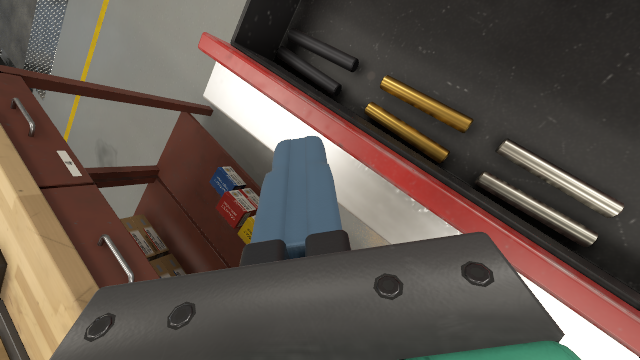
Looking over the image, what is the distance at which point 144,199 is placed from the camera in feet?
5.216

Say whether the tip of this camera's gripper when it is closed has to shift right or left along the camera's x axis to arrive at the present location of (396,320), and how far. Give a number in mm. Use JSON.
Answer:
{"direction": "right", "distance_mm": 19}

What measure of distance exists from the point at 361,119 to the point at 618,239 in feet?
0.648

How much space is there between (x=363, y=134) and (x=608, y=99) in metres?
0.164

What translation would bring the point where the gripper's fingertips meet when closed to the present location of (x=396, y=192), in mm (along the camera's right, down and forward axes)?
(57, 19, 52)

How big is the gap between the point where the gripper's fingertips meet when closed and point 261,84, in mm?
113

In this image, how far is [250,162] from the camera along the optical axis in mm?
1406

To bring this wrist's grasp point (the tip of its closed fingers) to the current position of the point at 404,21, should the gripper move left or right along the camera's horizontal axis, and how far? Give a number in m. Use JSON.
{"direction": "right", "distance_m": 0.080}

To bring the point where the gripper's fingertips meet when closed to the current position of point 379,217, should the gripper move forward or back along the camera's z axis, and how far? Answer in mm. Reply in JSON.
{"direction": "forward", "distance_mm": 58}

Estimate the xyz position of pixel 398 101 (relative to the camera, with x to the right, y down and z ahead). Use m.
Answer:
(0.069, -0.069, 0.240)

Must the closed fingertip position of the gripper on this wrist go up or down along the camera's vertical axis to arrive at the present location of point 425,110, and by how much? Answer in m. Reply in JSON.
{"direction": "up", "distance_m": 0.046}

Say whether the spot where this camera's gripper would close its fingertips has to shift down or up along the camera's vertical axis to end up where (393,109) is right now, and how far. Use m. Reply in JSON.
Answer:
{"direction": "up", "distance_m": 0.052}

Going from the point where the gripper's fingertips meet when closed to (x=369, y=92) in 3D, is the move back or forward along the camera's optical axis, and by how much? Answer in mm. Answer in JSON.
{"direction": "forward", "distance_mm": 130}

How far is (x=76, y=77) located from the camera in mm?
2099

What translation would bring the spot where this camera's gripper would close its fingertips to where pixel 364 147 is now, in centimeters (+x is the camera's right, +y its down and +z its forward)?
(3.7, -1.0, 5.6)

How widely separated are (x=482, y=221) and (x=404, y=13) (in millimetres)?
185

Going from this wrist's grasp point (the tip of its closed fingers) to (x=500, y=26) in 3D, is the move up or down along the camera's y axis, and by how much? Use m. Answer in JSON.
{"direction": "up", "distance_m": 0.104}

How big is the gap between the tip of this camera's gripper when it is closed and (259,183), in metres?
1.307

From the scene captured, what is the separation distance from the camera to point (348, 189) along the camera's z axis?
0.611 feet

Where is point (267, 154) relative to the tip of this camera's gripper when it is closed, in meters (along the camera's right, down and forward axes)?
(-0.254, -0.117, 1.233)
